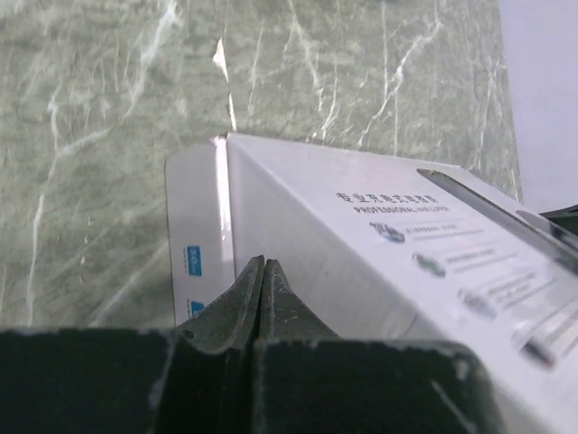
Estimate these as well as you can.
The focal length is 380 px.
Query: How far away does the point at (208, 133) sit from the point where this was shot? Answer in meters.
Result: 0.242
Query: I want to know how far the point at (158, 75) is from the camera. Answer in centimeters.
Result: 22.1
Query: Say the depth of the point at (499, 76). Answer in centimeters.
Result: 63.0
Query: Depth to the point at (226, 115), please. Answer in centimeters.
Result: 25.2
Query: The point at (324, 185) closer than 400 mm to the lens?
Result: Yes.
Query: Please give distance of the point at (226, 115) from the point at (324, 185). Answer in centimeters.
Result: 11.3
